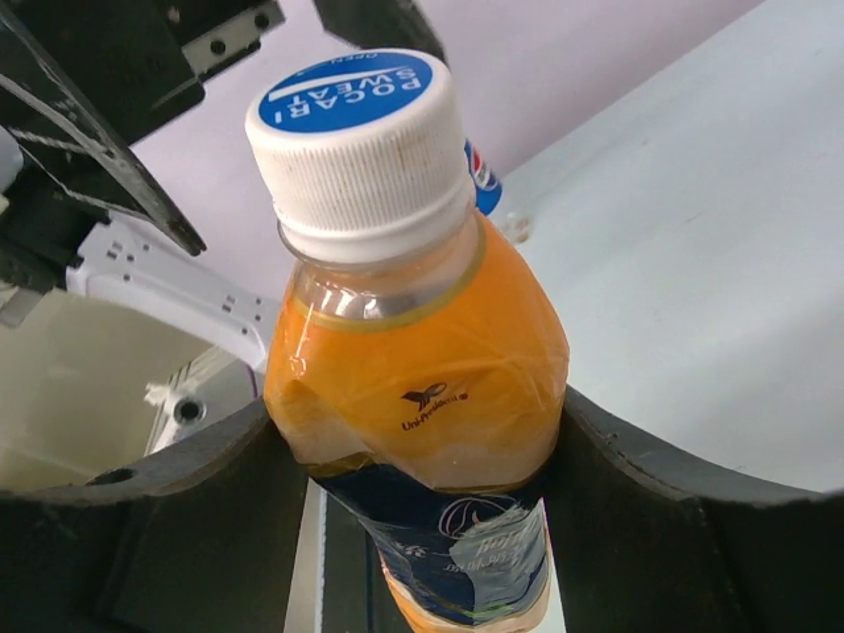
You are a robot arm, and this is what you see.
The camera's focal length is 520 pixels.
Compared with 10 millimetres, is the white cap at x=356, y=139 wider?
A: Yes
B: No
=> A
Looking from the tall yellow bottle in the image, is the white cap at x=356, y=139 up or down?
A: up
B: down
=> A
